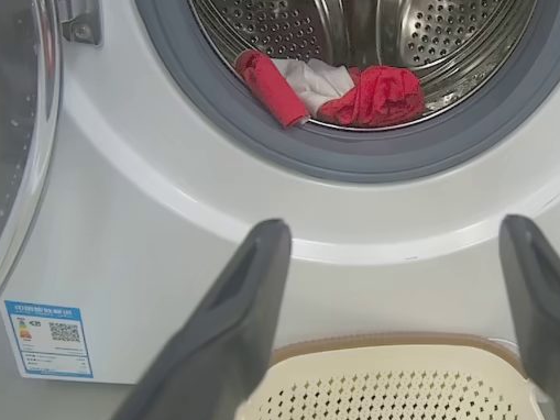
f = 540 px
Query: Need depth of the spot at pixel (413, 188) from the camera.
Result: 48.2 cm
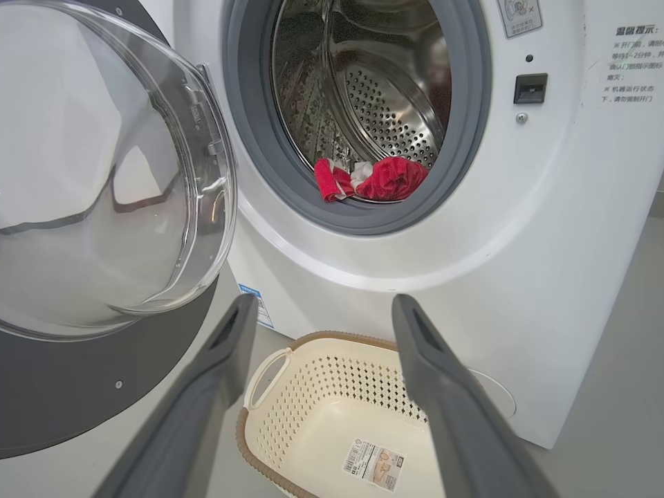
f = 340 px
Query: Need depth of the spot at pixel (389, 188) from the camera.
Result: 48.1 cm
